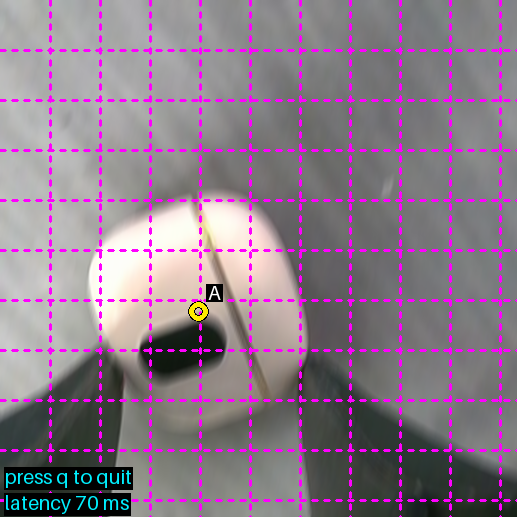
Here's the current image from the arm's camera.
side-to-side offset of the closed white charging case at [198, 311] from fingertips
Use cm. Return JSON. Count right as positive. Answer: {"right_cm": -0.2}
